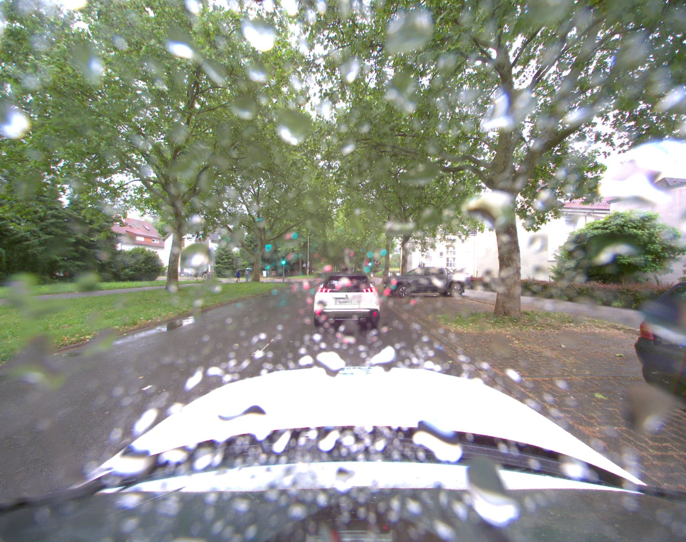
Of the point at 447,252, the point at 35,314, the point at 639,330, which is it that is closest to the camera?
the point at 639,330

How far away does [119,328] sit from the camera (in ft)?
21.0

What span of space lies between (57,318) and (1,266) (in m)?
20.1

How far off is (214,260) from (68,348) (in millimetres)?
51042

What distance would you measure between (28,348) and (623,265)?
21556 millimetres

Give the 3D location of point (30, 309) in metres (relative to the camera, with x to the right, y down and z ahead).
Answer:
(-9.84, 1.22, 7.95)

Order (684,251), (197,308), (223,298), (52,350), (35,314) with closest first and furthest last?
(52,350)
(35,314)
(197,308)
(223,298)
(684,251)

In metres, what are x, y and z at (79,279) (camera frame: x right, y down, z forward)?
(-24.16, 0.85, 23.12)

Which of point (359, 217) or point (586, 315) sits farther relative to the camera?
point (359, 217)

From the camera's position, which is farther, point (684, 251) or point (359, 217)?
point (359, 217)

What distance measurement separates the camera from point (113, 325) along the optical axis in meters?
6.44

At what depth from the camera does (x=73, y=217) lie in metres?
23.1

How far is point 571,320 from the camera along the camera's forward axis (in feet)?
22.7

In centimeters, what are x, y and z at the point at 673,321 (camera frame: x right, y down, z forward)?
(365, 58, 287)

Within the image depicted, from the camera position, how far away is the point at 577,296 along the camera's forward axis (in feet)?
40.3

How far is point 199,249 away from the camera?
51.6m

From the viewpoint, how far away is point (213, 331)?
6.62m

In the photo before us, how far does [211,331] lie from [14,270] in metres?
25.0

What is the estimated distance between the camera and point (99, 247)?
2532cm

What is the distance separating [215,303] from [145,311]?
2769 millimetres

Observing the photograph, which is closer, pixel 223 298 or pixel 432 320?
pixel 432 320

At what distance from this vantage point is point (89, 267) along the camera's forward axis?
23.7 metres

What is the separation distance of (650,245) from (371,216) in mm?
16628
